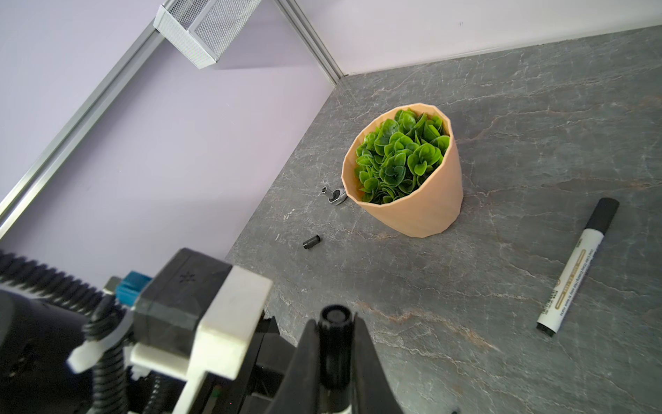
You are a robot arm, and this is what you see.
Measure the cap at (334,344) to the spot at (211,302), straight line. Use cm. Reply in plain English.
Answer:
Best guess: 5 cm.
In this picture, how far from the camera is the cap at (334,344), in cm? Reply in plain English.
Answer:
I'd say 8 cm.
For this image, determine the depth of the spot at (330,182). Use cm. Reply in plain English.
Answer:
I'd estimate 52 cm.
